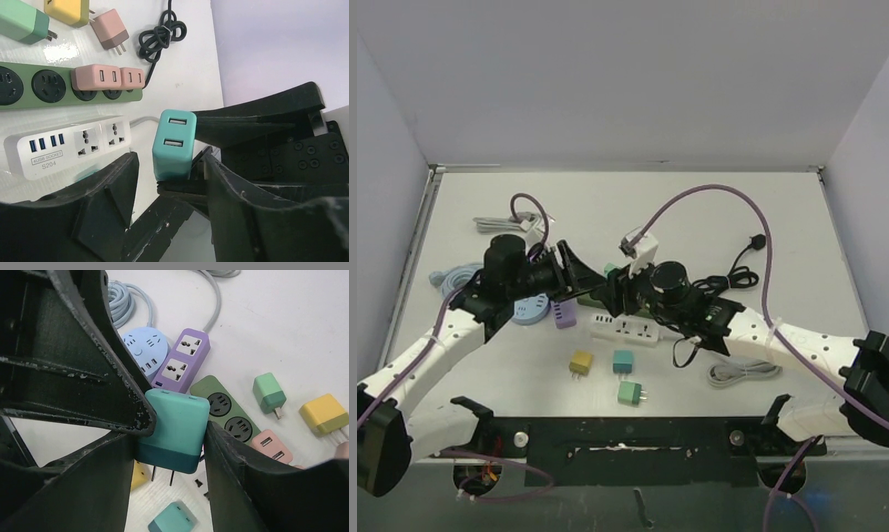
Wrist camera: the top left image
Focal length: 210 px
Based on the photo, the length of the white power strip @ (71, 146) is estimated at 15.9 cm.
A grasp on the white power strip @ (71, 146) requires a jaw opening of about 5.0 cm.
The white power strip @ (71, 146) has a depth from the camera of 25.9 cm.
